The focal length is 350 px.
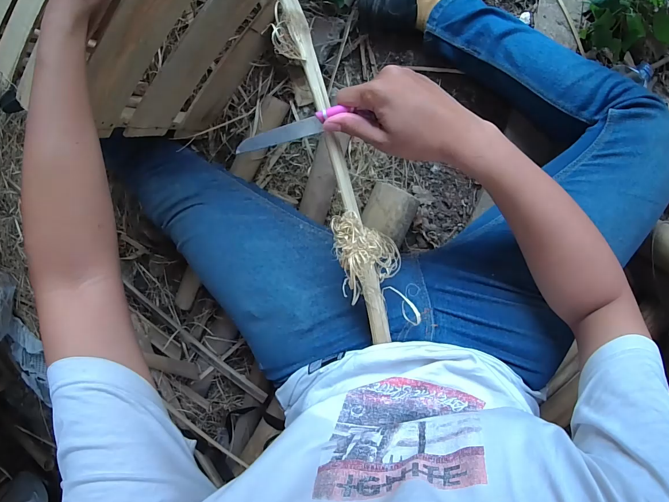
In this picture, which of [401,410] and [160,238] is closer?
[401,410]

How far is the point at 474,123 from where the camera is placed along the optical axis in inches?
10.83

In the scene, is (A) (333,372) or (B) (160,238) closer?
(A) (333,372)

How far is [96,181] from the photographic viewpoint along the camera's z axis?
232mm

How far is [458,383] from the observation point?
1.017 feet

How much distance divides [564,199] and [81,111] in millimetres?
423

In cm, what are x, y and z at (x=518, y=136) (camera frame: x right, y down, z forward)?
(29.5, -17.3, 48.0)

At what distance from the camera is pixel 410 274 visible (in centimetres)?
40.4

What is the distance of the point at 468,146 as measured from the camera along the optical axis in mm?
273

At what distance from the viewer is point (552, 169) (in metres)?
0.36

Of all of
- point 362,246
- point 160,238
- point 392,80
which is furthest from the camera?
point 160,238

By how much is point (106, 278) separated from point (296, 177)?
404 millimetres

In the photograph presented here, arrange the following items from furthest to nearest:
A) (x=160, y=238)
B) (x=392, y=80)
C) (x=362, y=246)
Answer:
(x=160, y=238), (x=362, y=246), (x=392, y=80)

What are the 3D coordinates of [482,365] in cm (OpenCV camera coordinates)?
(14.5, 10.9, 30.6)

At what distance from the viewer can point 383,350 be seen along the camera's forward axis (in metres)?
0.34

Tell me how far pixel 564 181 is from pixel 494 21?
24.1 cm

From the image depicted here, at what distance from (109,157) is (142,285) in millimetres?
303

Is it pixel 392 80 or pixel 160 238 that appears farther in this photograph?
pixel 160 238

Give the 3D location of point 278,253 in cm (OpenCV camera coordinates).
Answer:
(-6.9, 0.4, 43.3)

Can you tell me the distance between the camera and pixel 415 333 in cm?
37.4

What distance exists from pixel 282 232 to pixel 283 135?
0.503 ft

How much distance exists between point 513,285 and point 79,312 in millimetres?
416

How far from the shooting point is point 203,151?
1.981 feet
